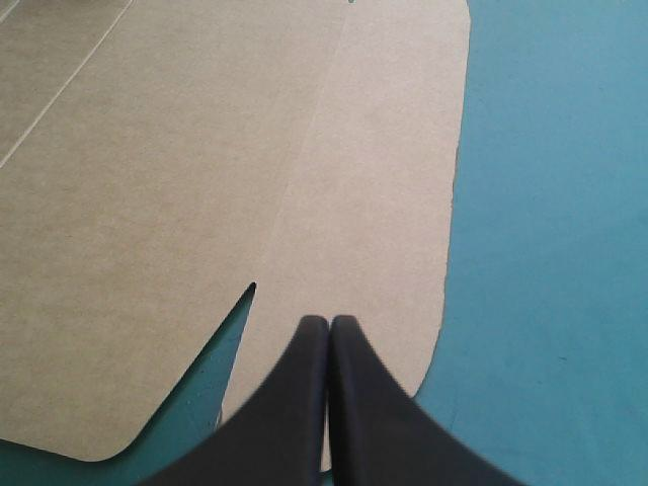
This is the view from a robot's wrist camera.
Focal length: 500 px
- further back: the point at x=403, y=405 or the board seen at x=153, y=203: board seen at x=153, y=203
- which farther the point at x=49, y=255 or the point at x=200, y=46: point at x=200, y=46
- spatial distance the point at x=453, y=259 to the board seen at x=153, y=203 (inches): 6.8
